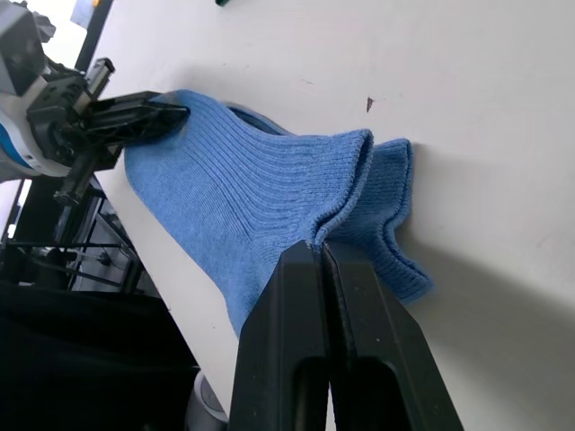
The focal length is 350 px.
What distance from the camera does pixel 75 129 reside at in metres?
0.243

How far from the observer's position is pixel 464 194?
0.401 feet

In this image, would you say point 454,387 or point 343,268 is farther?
point 454,387

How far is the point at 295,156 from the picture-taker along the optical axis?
14.6cm

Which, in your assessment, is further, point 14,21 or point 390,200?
point 14,21

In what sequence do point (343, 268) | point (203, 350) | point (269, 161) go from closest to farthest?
point (343, 268), point (269, 161), point (203, 350)

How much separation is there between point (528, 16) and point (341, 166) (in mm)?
84

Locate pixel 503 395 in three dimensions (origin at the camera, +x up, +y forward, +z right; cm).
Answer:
(-5.3, 10.1, 6.3)

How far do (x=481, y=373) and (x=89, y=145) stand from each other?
27.2cm

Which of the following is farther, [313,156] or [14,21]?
[14,21]

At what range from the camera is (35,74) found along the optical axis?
240mm

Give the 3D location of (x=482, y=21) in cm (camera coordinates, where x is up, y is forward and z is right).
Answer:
(7.2, 13.2, 7.3)

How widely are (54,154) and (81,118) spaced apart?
0.111ft

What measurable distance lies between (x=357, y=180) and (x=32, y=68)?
24.7 centimetres

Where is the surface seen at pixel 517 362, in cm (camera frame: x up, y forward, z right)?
(-4.3, 10.0, 6.6)

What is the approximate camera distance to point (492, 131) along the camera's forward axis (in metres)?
0.120

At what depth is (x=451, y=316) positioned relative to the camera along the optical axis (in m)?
0.114

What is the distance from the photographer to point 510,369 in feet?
0.331

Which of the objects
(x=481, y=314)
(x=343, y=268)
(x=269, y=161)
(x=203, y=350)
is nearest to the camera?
(x=343, y=268)

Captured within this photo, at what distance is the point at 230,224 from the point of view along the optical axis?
171 mm

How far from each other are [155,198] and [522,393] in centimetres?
20.7

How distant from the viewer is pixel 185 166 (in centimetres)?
21.4

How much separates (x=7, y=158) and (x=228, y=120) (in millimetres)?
181
